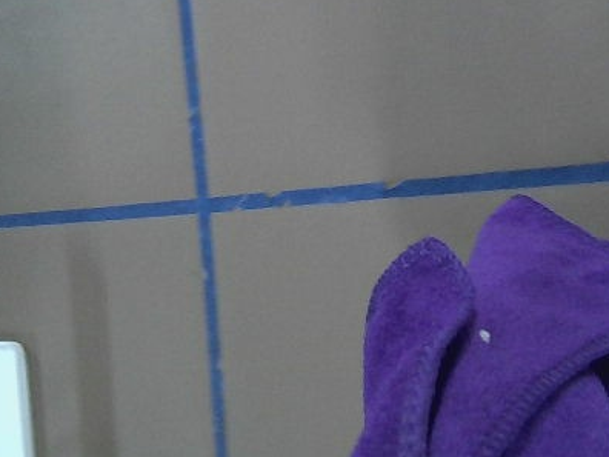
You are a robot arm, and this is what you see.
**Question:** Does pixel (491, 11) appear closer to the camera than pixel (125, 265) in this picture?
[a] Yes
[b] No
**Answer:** [a]

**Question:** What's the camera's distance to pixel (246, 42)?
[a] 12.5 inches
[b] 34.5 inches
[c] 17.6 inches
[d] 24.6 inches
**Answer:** [c]

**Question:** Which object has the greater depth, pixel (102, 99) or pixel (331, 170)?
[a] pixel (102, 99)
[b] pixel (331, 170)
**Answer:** [a]

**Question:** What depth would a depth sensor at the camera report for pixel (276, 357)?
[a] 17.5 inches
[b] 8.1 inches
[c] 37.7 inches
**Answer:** [a]

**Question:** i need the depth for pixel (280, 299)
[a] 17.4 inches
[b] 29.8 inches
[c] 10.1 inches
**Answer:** [a]

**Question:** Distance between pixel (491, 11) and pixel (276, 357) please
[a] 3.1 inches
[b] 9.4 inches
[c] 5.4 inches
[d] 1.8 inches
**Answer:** [b]

